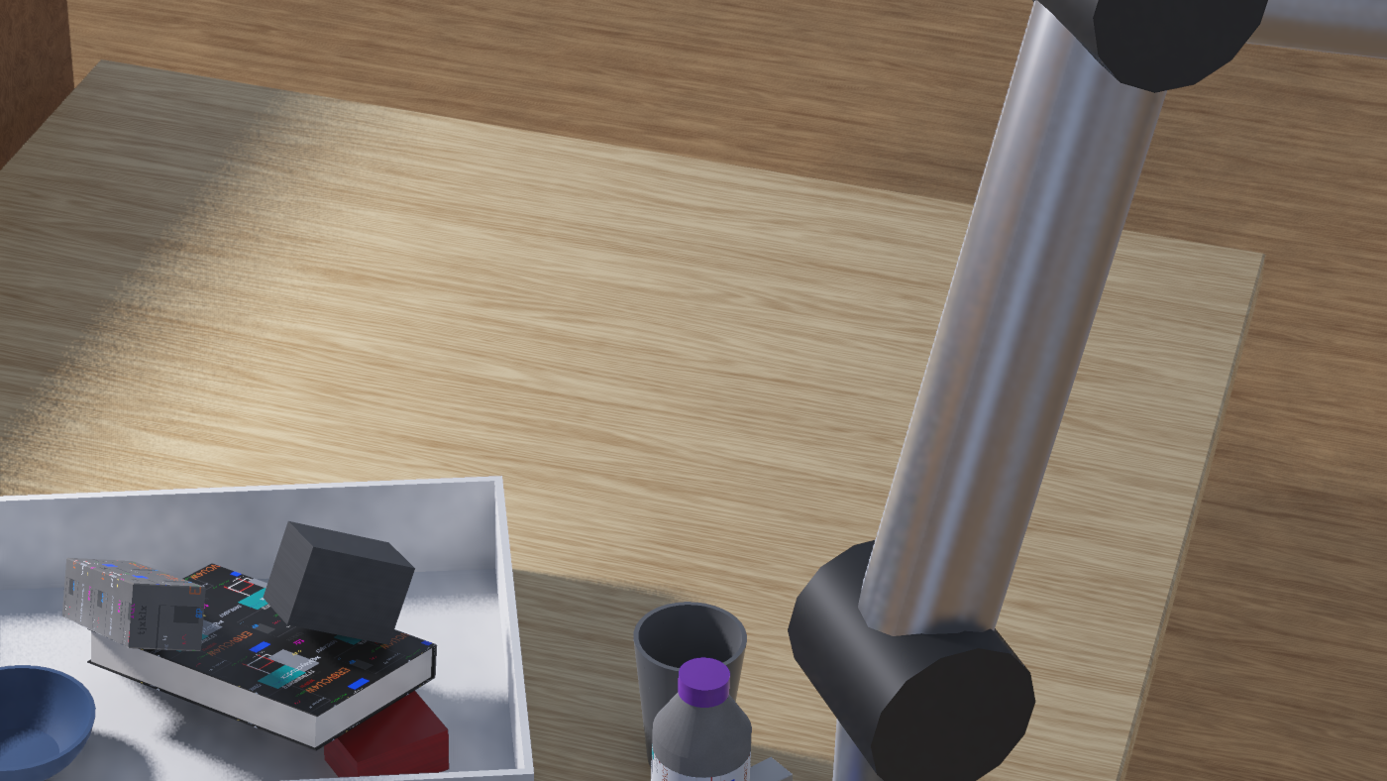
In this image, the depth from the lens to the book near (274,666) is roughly 6.8 feet.
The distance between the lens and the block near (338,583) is 6.8 feet.
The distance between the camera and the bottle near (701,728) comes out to 6.5 feet.
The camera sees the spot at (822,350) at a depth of 8.2 feet.
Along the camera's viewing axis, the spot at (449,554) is 7.4 feet out.
